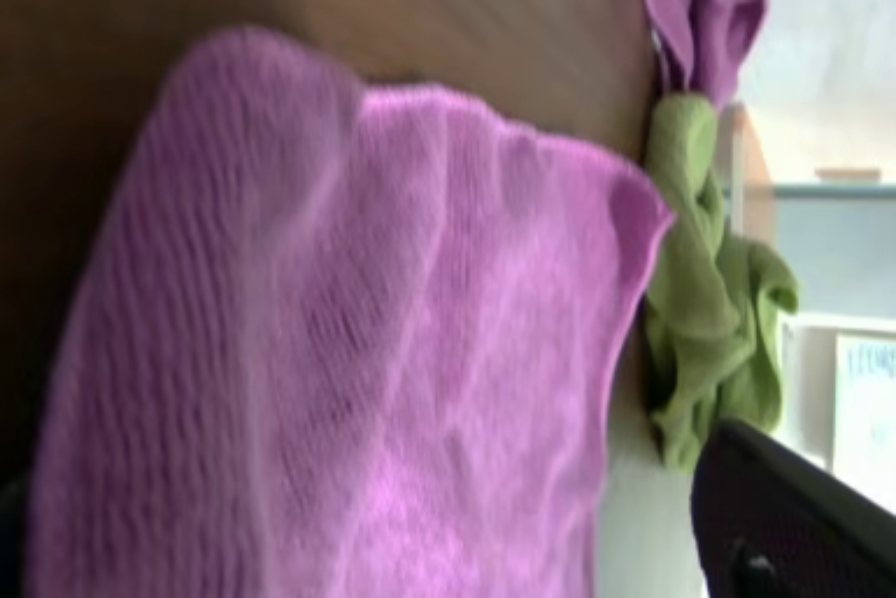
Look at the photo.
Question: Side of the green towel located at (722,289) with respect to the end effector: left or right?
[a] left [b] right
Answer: [b]

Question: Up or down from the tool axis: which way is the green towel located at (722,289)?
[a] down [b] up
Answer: [a]

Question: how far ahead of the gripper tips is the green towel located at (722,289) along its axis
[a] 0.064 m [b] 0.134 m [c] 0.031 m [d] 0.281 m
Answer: [d]

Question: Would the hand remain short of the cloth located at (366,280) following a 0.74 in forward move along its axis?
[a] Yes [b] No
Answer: [a]

